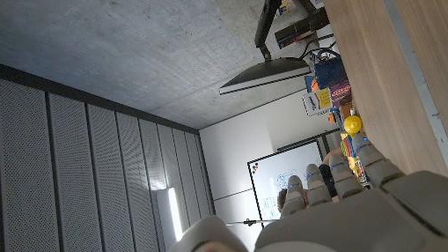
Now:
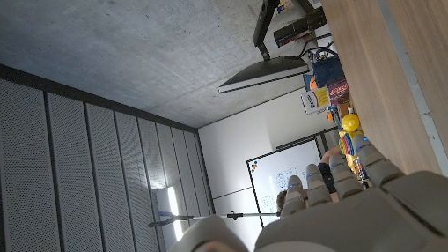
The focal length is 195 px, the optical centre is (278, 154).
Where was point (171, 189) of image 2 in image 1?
[171, 190]
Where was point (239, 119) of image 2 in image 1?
[241, 120]
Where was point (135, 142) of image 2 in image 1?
[135, 143]
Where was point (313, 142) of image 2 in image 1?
[315, 144]
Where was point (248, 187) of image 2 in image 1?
[249, 188]
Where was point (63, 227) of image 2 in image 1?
[63, 228]
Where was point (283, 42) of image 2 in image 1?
[285, 43]
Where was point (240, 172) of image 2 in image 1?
[241, 173]
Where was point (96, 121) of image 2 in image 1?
[97, 122]
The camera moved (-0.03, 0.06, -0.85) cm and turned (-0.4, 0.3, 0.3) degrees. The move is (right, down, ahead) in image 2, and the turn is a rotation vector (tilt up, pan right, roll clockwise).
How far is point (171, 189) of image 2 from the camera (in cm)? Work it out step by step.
Same point in image 1: (171, 190)
Lens distortion: small
Without the rotation = (171, 190) rotated by (0.4, -0.3, -0.3) degrees = (170, 189)
Parallax in x = 170 - 171 = -1 px, too small to triangulate
Estimated depth: about 172.3 cm
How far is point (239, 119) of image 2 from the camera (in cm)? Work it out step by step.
Same point in image 1: (241, 120)
Lens distortion: small
Without the rotation = (241, 120) rotated by (0.4, -0.3, -0.3) degrees = (240, 119)
Parallax in x = 240 - 239 = 1 px, too small to triangulate
Estimated depth: about 242.4 cm
